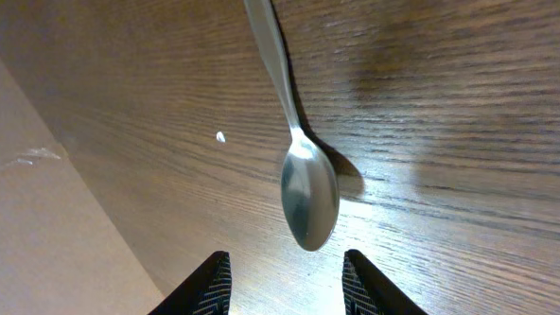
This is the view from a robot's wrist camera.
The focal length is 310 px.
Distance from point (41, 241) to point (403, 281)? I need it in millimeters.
441 mm
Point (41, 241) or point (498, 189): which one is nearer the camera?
point (498, 189)
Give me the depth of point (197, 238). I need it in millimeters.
250 mm
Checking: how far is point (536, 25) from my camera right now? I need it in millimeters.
57 mm
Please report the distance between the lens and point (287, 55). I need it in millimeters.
99 mm
